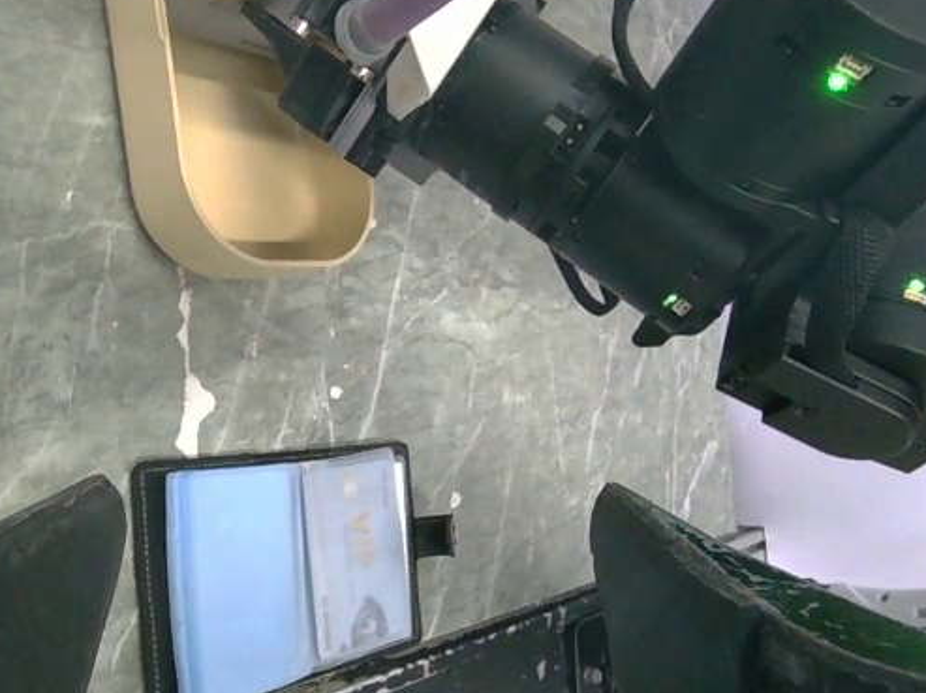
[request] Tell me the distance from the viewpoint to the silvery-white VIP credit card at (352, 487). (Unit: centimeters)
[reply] Its depth is about 38.7 centimeters.
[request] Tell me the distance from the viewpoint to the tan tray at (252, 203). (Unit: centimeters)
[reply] Its depth is about 36.4 centimeters.
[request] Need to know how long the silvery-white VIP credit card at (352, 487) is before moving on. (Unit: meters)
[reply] I'd put the silvery-white VIP credit card at (352, 487) at 0.094 meters.
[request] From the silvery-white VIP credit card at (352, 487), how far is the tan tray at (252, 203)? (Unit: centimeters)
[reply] ~13.9 centimeters
